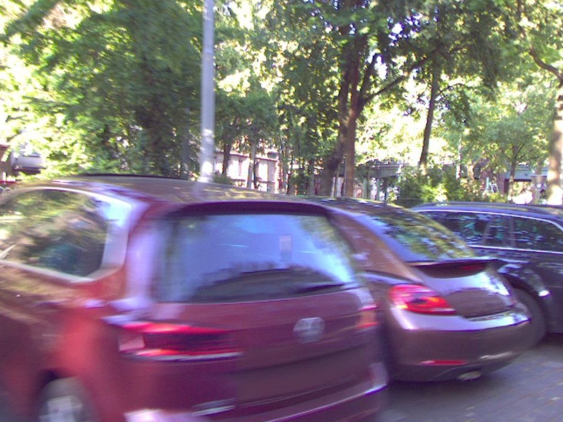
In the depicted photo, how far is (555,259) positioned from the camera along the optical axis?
6.21 m

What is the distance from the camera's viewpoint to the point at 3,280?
3.26 metres

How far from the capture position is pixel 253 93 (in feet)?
74.2

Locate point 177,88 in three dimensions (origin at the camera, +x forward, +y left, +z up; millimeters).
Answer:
(13821, 2517, 2819)

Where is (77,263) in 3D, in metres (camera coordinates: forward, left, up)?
(2.82, 1.02, -0.25)

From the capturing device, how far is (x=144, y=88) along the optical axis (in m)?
12.9

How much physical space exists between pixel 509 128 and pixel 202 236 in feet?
101

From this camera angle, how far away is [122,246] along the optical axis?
2.62 meters

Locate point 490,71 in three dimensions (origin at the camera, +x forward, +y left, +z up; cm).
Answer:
(1694, -573, 373)

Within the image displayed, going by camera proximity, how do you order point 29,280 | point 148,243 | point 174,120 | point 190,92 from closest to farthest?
point 148,243
point 29,280
point 190,92
point 174,120

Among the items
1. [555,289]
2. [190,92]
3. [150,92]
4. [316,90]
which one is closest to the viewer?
[555,289]

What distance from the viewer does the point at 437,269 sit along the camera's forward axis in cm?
455

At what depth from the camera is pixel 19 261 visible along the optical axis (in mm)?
3386

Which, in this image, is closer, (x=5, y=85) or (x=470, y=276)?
(x=470, y=276)

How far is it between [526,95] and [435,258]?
99.1 ft

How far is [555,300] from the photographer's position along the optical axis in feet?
20.2

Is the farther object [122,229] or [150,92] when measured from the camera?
[150,92]

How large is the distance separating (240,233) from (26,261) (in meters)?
1.36

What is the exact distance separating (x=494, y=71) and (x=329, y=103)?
4.64 m

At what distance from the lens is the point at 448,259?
4.50m

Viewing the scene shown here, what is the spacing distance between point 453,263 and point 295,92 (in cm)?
1327

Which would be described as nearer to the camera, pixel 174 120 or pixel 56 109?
pixel 56 109

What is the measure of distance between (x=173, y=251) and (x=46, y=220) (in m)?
1.12
